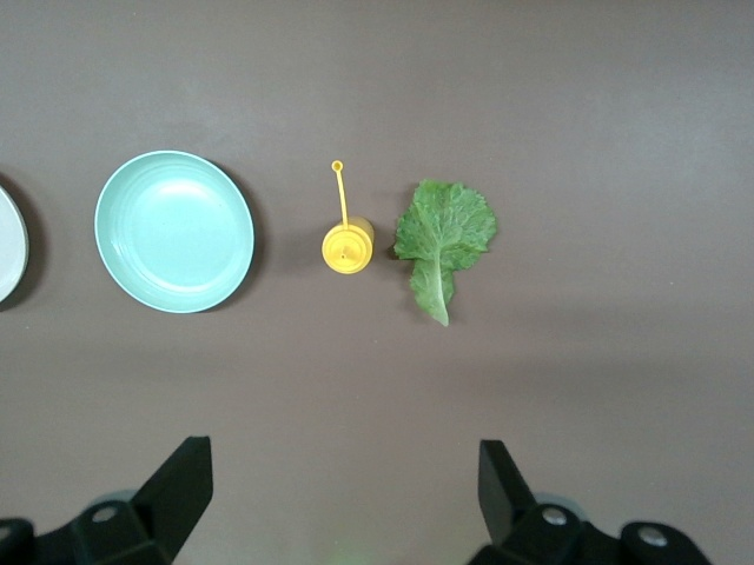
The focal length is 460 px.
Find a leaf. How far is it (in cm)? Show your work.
Location: (449, 224)
Edge pixels: (413, 290), (467, 188)
Span in pixels = √((467 - 413)² + (290 - 188)²) = 115 px
Actual span ≈ 14.0 cm
Distance = focal length · actual span / span in pixels = 460 · 14.0 / 115 = 56.0 cm
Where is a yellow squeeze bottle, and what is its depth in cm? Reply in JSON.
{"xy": [349, 241], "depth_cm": 42.4}
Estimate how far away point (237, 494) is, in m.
0.653
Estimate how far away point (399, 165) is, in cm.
55.5
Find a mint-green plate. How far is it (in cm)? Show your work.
Location: (173, 226)
Edge pixels: (174, 151), (174, 312)
Span in pixels = 312 - 151 = 161 px
Actual span ≈ 19.9 cm
Distance = focal length · actual span / span in pixels = 460 · 19.9 / 161 = 56.9 cm
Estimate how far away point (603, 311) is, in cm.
57.9
